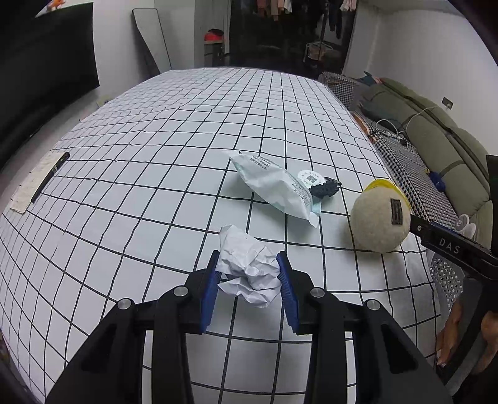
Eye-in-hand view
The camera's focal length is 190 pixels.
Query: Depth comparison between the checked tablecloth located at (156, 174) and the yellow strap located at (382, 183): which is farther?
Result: The checked tablecloth
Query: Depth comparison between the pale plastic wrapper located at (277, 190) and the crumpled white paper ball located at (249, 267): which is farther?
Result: The pale plastic wrapper
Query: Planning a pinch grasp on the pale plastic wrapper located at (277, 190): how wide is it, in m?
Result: 0.035 metres
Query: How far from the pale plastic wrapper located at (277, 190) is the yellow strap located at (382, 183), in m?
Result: 0.119 metres
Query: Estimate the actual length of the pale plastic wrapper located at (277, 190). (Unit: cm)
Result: 11.0 centimetres
